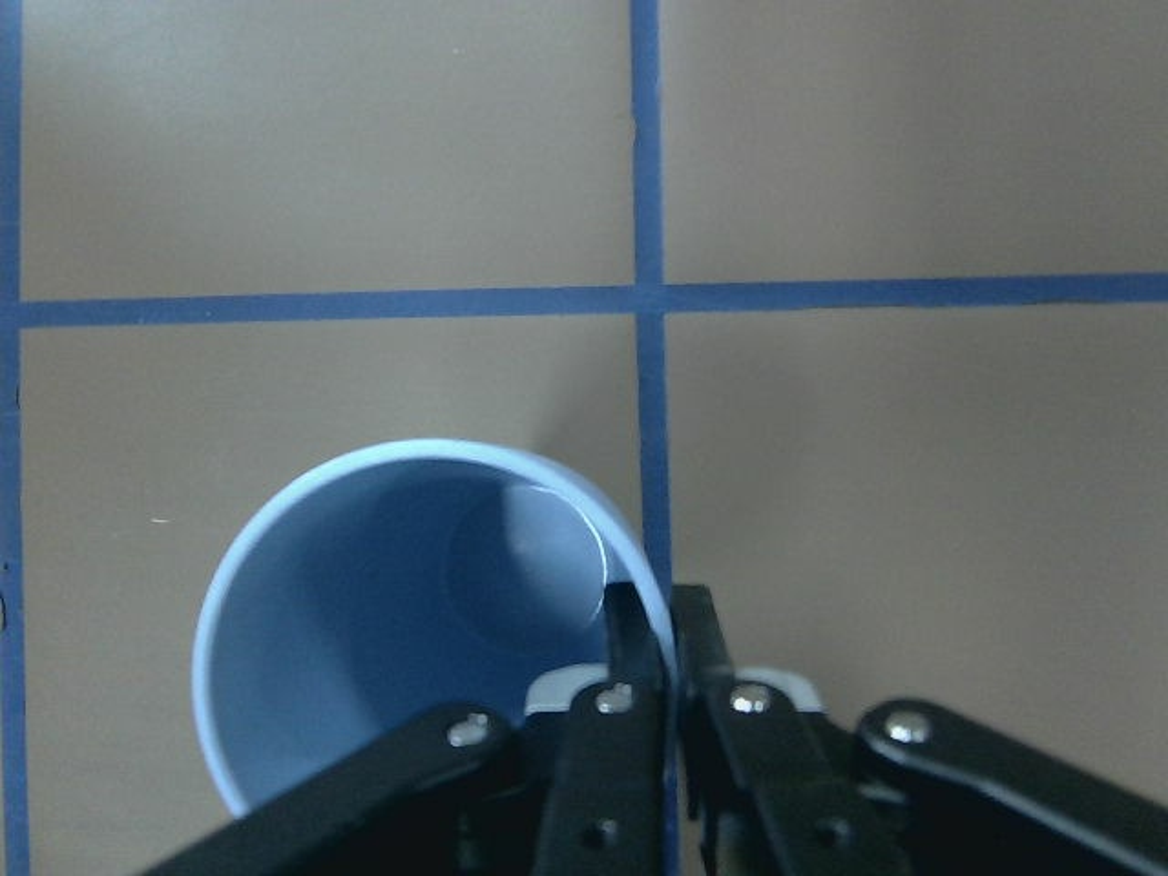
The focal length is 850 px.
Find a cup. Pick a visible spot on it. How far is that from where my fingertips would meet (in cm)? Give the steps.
Where the fingertips would meet: pixel (660, 642), depth ≈ 15.9 cm
Cup: pixel (424, 573), depth ≈ 22.8 cm
Forward = object depth - fingertip depth = 22.8 - 15.9 = 6.9 cm
Right of the fingertips ≈ -5.8 cm
Down from the fingertips ≈ -0.2 cm
Total distance = sqrt(forward^2 + right^2 + down^2) = sqrt(6.9^2 + (-5.8)^2 + (-0.2)^2) = 9.0 cm
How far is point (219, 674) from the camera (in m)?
0.15
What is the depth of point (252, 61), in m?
0.30
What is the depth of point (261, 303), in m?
0.30
